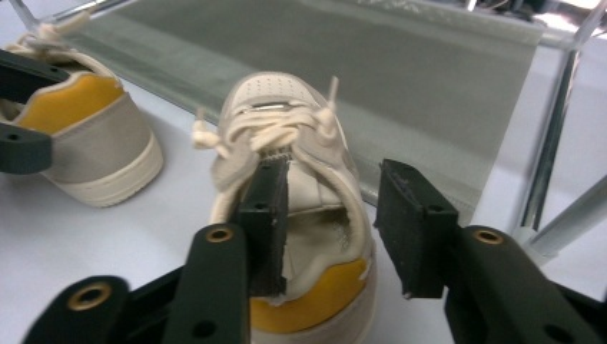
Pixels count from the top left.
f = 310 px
- What's the camera depth reading for pixel (518, 60) in cm? No need to be exact. Format: JSON
- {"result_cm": 28}
- Work out how far pixel (165, 79) is from the camera's viewpoint. In cm, please. No need to be exact. Format: JSON
- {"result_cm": 27}
- Tell me the distance from the viewpoint to pixel (340, 195). In cm, please. No need to be exact. Format: JSON
- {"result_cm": 9}
- Estimate how far from the lens pixel (593, 202) is. In cm, please. No need to be exact. Format: JSON
- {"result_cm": 11}
- the depth at pixel (464, 195) in cm? No need to be exact. Format: JSON
- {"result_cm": 18}
- If I'm looking through this camera, how far away is pixel (55, 52) in cm? No need to be exact. Format: JSON
- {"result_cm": 18}
- Distance, pixel (464, 195) to pixel (593, 202) in cm? No need to be exact. Format: JSON
- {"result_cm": 8}
